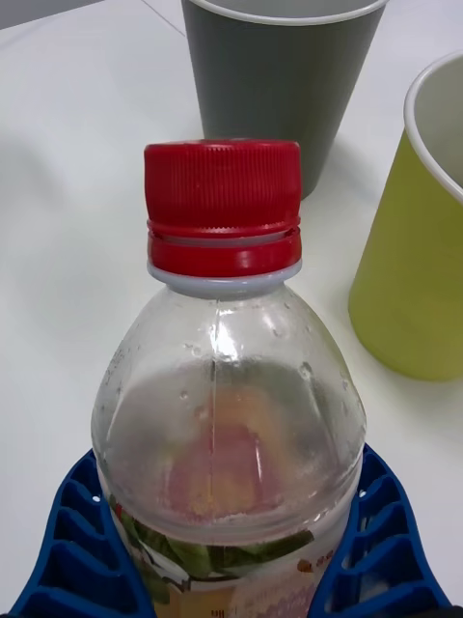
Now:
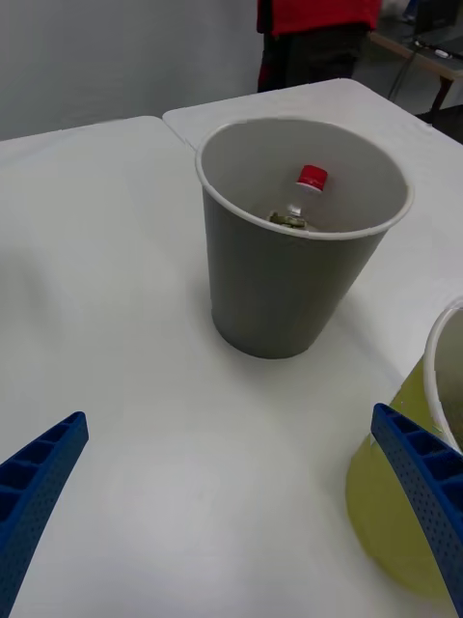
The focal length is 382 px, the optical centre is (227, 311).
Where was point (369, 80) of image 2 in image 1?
out of view
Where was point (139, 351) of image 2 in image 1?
[143, 213]
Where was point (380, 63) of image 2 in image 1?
out of view
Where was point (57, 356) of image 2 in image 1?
[66, 224]
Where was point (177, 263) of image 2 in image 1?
[172, 134]
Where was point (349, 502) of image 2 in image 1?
[352, 314]
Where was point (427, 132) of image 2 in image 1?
out of view
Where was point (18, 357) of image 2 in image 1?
[30, 228]
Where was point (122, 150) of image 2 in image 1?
[102, 34]
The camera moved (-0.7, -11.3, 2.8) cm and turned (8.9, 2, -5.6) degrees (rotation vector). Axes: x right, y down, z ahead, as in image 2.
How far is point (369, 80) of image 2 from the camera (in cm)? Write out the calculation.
Match in image 1: out of view, so can't triangulate
Estimated depth: about 231.3 cm
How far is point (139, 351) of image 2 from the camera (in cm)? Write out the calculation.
Match in image 1: (143, 213)
Lens distortion: small
With the camera's turn undone = (143, 213) rotated by (-8.9, -2, 5.6) degrees = (138, 266)
Disparity in y = 266 - 351 = -85 px
Pixels from centre = 266 - 311 = -45 px
Depth = (focal length * move down - pixels from centre * move ahead) / disparity = (382 * (-11.3) - (-45) * 2.8) / (-85) = (-4316.6 - (-126)) / (-85) = -4190.6 / (-85) = 49.3 cm
